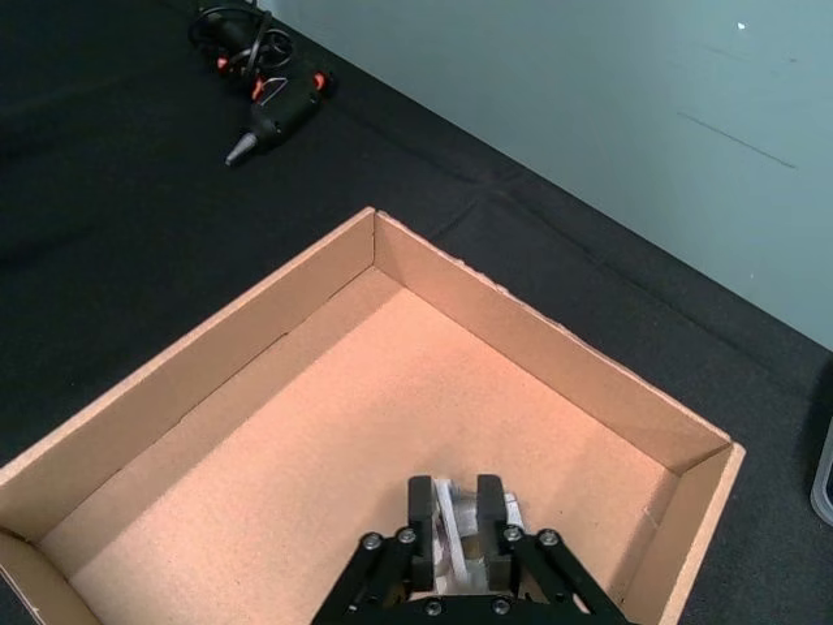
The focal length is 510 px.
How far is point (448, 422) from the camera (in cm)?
23.9
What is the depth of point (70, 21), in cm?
41.8
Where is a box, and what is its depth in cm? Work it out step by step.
Pixel: (212, 494)
Opposite edges: (73, 416), (699, 416)
Span in pixels = 699 - 73 = 626 px
Physical span ≈ 24.3 cm
Distance = focal length * physical span / span in pixels = 510 * 24.3 / 626 = 19.8 cm
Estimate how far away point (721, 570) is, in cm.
21.4
